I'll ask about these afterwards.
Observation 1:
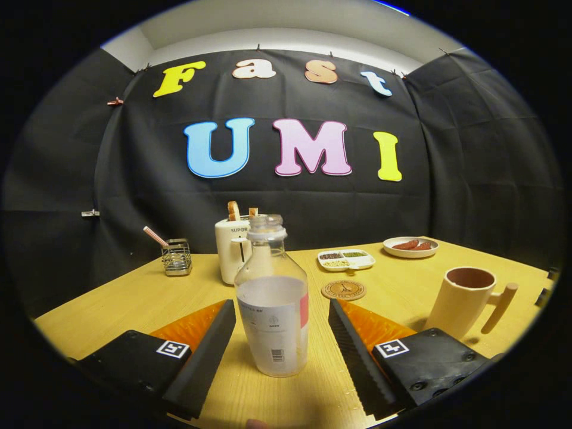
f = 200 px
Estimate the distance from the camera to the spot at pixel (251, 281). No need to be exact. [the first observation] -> 0.14 m
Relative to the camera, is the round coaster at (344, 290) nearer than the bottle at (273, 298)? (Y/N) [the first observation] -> N
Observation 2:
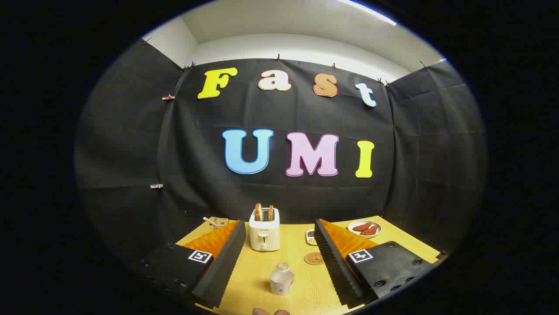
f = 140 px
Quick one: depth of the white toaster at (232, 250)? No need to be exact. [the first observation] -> 0.39 m
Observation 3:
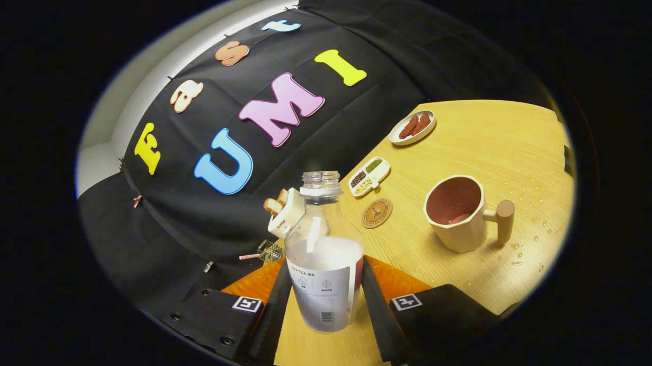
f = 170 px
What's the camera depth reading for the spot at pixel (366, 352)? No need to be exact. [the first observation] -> 0.07 m
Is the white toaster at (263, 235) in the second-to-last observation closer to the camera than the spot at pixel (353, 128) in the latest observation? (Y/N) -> Y
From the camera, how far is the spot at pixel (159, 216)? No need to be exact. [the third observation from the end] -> 0.68 m
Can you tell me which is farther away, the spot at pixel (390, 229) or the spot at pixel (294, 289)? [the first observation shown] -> The spot at pixel (390, 229)
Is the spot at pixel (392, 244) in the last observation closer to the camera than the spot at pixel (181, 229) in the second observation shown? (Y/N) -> Y
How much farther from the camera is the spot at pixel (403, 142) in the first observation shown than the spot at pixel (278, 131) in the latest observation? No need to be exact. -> 0.17 m
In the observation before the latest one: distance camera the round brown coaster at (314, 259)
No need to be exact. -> 0.42 m
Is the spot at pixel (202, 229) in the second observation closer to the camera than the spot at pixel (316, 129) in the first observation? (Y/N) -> Y
